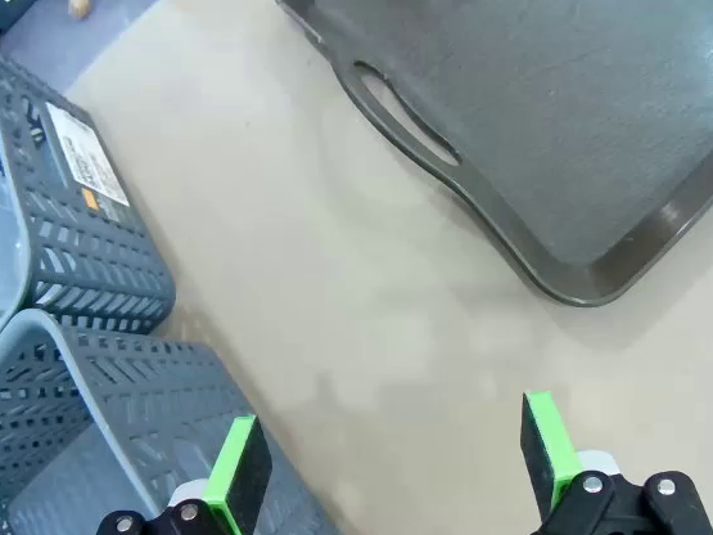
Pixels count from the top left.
[request] camera to point (237,214) distance pls
[reply] 27.6 centimeters.
[request] Can you tell how far point (80,94) is from the camera?
[reply] 32.6 centimeters.
[request] Say which is nearer to the lens: point (604,287) or point (499,327).
[reply] Point (604,287).
[request] From where this photo was taken, how far away is point (469,363)?
[reply] 23.6 centimeters.
[request] How far from point (80,94) is point (321,278)?
[reply] 27.0 centimeters.
[request] Compared to point (321,278), how much farther from the lens is point (165,5)?
[reply] 5.8 centimeters.
